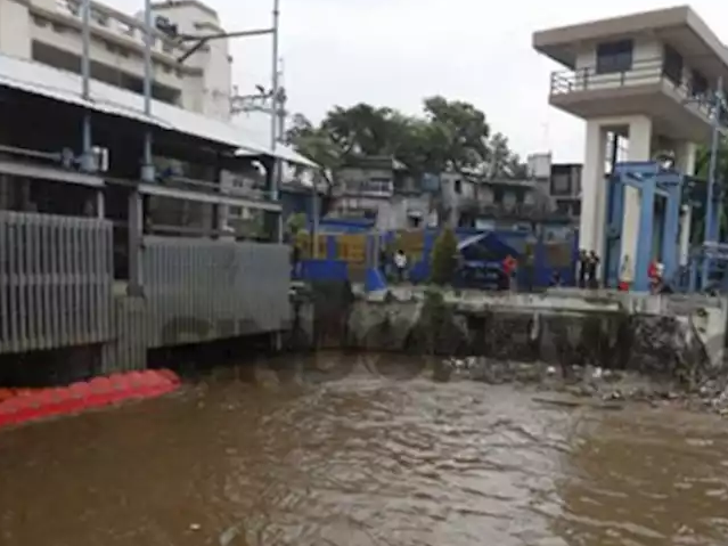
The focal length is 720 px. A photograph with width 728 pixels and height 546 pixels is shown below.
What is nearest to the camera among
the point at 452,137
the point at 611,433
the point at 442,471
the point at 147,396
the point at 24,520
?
the point at 24,520

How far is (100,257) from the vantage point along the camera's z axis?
42.2 ft

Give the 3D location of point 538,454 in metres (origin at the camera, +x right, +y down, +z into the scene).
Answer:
(2.52, 2.61, 10.03)

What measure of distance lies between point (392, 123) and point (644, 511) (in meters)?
39.9

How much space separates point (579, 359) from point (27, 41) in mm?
23502

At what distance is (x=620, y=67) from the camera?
77.9ft

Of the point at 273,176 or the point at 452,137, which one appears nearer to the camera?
the point at 273,176

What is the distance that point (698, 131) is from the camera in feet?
87.0

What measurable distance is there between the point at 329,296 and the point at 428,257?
658 centimetres

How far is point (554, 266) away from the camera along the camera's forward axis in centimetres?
2470

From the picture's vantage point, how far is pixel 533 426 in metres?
11.6

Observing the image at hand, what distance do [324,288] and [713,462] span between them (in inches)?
467

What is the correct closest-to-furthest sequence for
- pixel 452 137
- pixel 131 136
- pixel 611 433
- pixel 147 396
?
pixel 611 433, pixel 147 396, pixel 131 136, pixel 452 137

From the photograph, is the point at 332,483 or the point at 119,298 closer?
the point at 332,483

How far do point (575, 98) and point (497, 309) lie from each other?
32.7 feet

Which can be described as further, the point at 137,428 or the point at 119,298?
the point at 119,298

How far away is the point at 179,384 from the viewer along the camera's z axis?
14268mm

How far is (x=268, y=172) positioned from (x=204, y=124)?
2008 mm

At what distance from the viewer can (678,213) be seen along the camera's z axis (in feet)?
69.9

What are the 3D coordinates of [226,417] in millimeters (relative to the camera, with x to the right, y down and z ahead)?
(-2186, 2368, 12022)

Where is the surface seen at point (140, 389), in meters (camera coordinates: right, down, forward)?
(-3.86, 2.08, 13.29)

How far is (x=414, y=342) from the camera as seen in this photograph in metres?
18.8

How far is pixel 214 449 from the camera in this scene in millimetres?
10146
